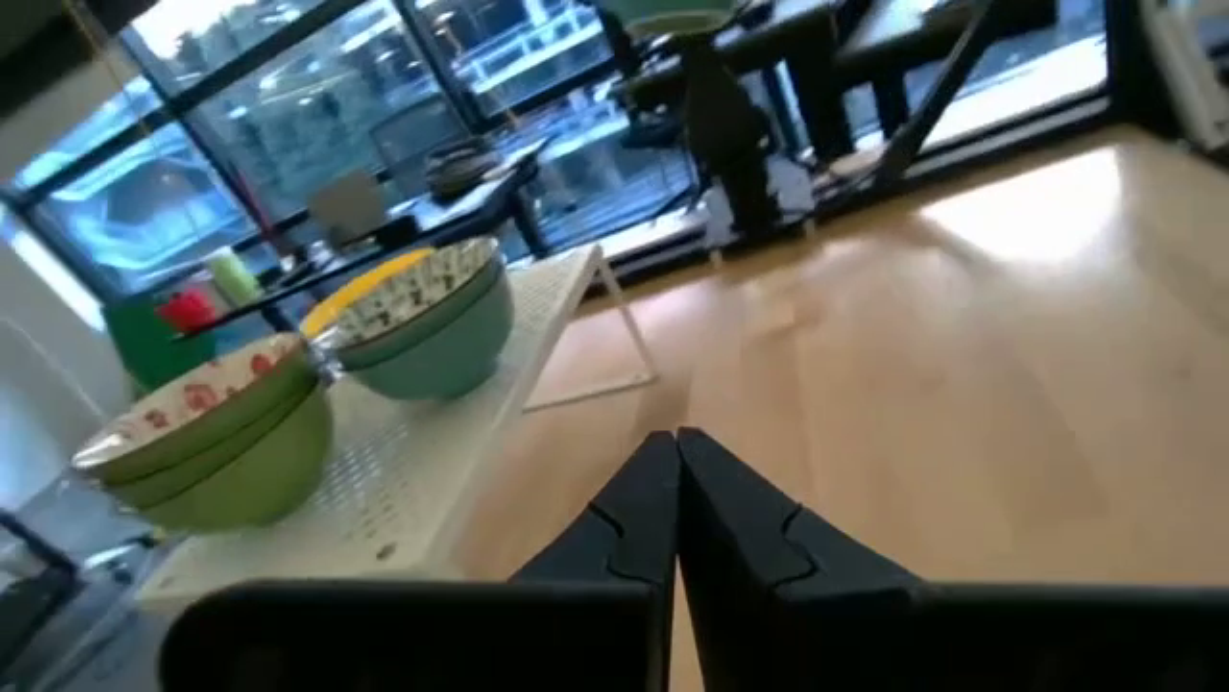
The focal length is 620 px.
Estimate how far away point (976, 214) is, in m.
0.57
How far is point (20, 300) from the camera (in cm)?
364.5
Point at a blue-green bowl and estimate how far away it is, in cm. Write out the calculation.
Position in the image: (450, 364)
Endpoints: (389, 394), (513, 314)
Apparent size = sqrt((513 - 389)^2 + (394 - 314)^2) = 148 px
Actual size ≈ 8.6 cm
Distance = focal length * actual size / apparent size = 620 * 8.6 / 148 = 36.0 cm
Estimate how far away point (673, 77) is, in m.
1.13
